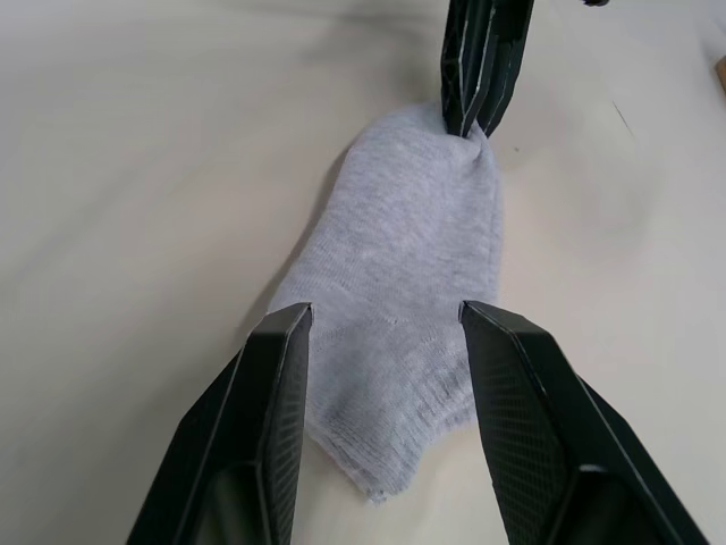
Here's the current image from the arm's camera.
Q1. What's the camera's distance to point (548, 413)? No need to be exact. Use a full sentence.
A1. Point (548, 413) appears at a camera distance of 62 mm.

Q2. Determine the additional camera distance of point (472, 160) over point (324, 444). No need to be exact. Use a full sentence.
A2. The additional distance from the camera to point (472, 160), beyond point (324, 444), is 88 mm.

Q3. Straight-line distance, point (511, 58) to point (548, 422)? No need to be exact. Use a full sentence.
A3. The distance separating point (511, 58) and point (548, 422) is roughly 180 mm.

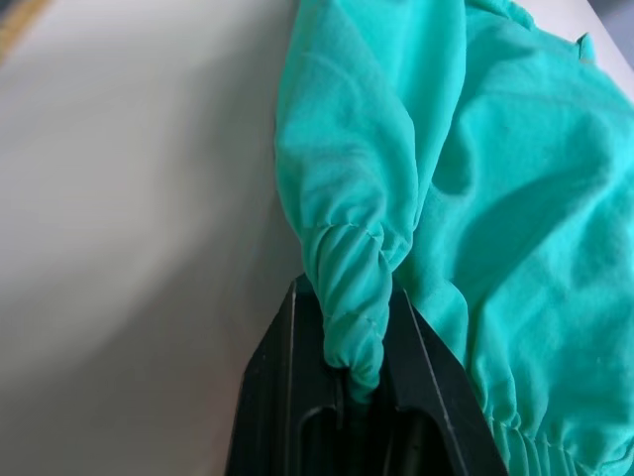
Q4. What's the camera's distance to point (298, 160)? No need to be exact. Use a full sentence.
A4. Point (298, 160) appears at a camera distance of 83 mm.

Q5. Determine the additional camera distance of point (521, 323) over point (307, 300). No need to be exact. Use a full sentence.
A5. The additional distance from the camera to point (521, 323), beyond point (307, 300), is 38 mm.

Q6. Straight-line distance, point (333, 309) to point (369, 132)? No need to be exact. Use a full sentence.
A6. The distance separating point (333, 309) and point (369, 132) is roughly 45 mm.

